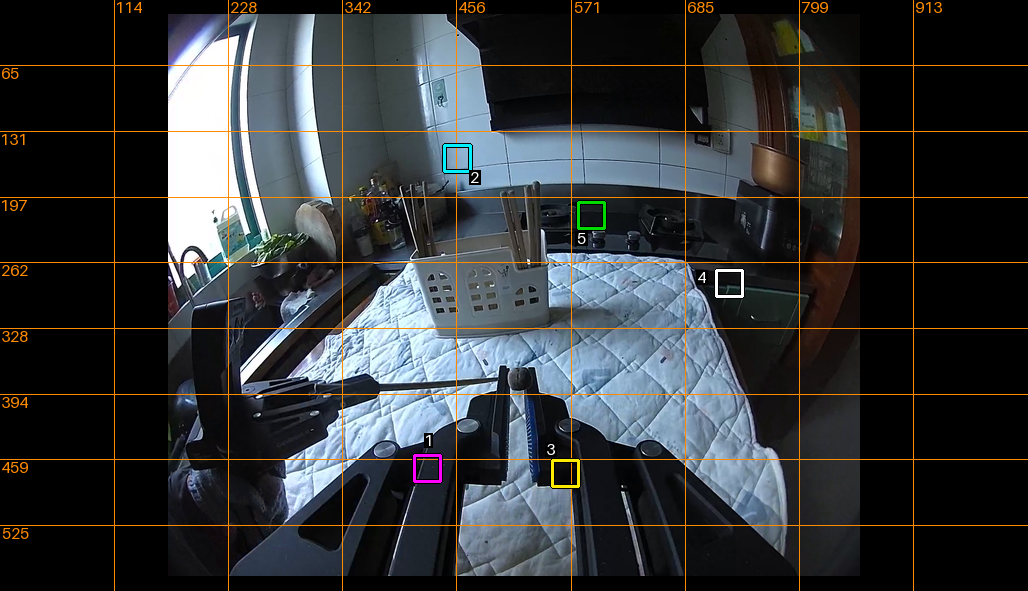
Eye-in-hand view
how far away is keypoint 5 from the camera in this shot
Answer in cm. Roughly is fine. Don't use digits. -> Ninety-nine centimetres
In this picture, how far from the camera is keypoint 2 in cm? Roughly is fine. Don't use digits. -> One hundred ten centimetres
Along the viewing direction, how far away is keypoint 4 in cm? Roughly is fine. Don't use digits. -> Fifty-six centimetres
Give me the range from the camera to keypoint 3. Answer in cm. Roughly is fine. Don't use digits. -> Seven centimetres
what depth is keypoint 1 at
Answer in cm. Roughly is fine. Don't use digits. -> Six centimetres
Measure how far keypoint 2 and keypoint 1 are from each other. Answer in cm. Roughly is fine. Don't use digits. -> One hundred thirty-one centimetres
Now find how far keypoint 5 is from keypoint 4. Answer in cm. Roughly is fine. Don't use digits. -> Sixty centimetres
